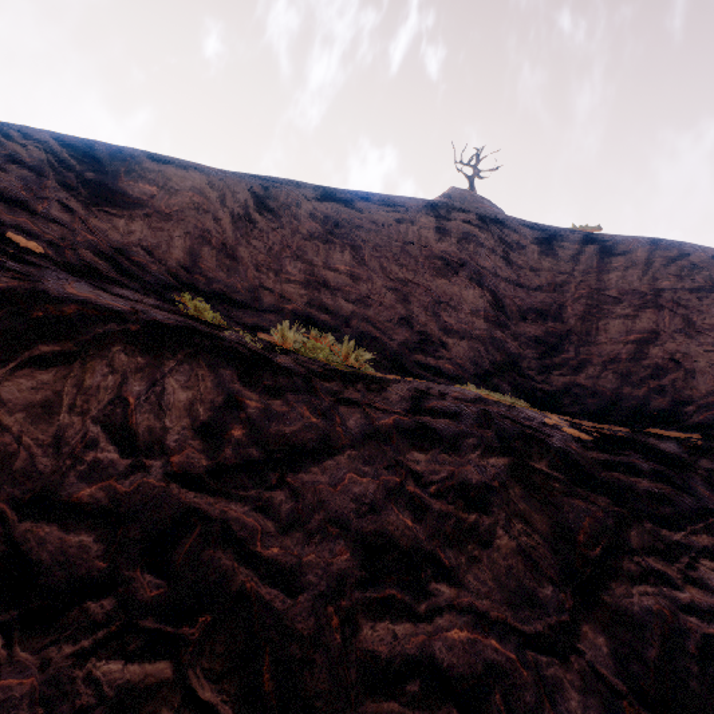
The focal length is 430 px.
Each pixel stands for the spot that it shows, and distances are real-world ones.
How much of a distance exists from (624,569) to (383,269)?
6912 millimetres

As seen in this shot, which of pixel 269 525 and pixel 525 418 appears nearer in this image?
pixel 269 525

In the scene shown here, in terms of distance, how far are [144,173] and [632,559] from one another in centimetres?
838

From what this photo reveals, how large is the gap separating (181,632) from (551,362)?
28.2 feet

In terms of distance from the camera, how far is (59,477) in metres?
2.72

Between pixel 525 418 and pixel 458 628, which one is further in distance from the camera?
pixel 525 418

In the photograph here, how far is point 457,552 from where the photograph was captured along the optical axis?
332 centimetres

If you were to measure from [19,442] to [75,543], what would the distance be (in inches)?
31.2

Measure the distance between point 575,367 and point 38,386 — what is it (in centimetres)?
900

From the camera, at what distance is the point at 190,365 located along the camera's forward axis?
3792 mm

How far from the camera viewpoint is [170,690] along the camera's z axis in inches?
83.2

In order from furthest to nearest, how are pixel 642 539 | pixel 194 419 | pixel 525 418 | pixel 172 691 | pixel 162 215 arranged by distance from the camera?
pixel 162 215, pixel 525 418, pixel 642 539, pixel 194 419, pixel 172 691

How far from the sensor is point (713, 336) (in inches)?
335

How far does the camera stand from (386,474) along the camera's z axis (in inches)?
149

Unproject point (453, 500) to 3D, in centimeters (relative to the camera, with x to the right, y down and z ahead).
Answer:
(84, 125, 375)

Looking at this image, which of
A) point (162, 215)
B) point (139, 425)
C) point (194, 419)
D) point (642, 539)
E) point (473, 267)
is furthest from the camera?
point (473, 267)

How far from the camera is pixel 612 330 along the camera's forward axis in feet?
30.7

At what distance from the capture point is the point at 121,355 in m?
3.44

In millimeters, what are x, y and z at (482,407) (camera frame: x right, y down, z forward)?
(1507, 608, 5131)

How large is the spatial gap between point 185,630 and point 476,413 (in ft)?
11.8

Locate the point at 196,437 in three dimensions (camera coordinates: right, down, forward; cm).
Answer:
(-126, 63, 337)

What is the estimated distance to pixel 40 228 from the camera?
497 cm
